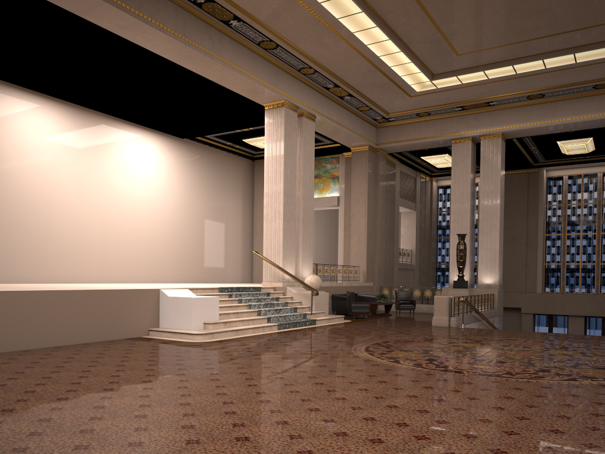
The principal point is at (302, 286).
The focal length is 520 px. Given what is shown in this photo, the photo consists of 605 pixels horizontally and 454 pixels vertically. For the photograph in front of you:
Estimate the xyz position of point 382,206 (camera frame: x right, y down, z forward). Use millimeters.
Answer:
(3203, -3206, 20825)

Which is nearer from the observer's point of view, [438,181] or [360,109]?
[360,109]

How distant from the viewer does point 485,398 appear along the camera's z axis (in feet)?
18.0

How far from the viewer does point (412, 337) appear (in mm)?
11118

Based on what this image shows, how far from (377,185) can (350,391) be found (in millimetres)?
15814

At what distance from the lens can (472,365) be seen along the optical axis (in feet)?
25.1

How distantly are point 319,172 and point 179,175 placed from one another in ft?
19.6

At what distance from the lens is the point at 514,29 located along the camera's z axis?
42.1ft

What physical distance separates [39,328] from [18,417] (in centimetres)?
464

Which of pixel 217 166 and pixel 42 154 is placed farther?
pixel 217 166

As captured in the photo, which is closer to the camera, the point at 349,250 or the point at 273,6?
the point at 273,6

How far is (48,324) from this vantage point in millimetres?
8844

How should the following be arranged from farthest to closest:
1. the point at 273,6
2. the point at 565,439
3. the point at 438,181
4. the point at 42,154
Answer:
the point at 438,181
the point at 42,154
the point at 273,6
the point at 565,439

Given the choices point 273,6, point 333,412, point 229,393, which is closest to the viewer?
point 333,412

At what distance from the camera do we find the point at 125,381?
6.08 metres

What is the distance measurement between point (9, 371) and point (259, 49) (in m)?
10.5

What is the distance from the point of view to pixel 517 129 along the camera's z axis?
1761cm

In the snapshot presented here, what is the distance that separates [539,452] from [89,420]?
360cm

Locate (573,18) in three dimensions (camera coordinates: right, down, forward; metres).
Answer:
(6.40, -6.32, 12.28)

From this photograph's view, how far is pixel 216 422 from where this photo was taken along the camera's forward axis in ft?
14.5

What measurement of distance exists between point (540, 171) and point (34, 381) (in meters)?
23.3

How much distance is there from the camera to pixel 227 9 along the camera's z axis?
38.2ft

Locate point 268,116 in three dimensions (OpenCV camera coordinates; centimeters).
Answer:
(-100, -502, 1537)
